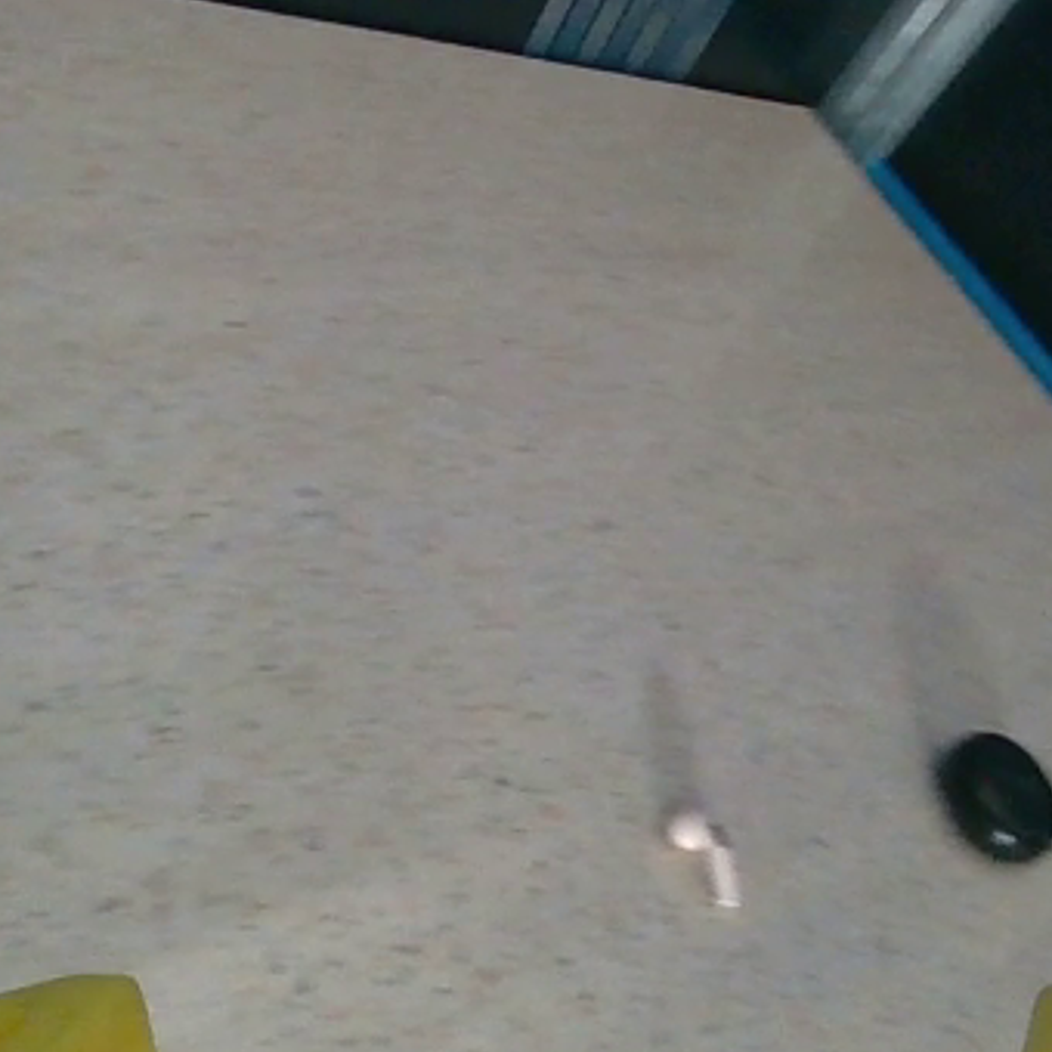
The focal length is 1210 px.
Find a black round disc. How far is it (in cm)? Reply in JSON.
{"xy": [997, 796], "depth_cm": 41.3}
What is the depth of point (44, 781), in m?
0.271
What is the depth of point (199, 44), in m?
0.474
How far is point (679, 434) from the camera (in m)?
0.481
